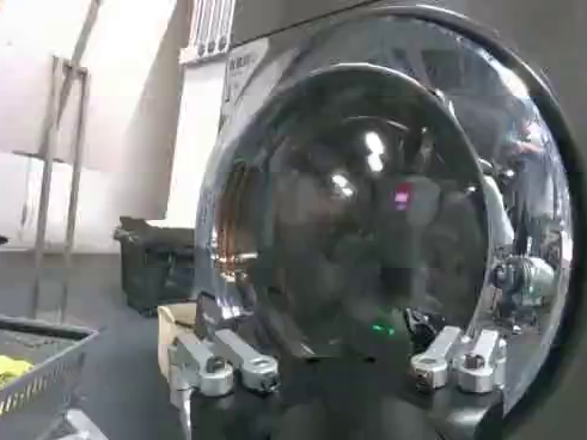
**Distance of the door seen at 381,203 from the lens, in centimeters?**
50.8 centimeters

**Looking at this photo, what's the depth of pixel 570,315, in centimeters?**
35.6 centimeters

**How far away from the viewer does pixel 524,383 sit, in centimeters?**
36.8 centimeters

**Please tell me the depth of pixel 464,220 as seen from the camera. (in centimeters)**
43.8 centimeters

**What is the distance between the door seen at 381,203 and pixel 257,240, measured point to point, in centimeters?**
23.4 centimeters

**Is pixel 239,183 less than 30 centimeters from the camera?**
no

